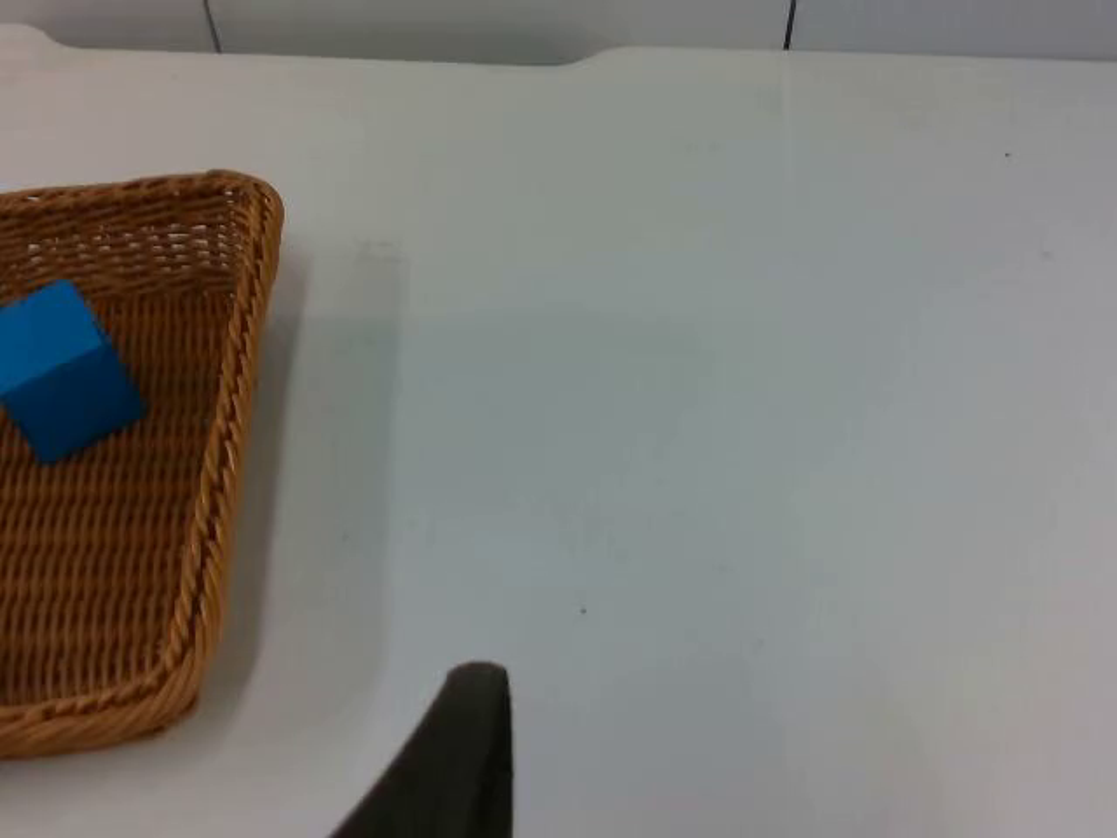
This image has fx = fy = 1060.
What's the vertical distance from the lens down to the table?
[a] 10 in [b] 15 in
b
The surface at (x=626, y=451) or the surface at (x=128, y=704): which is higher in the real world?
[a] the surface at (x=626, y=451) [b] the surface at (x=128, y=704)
b
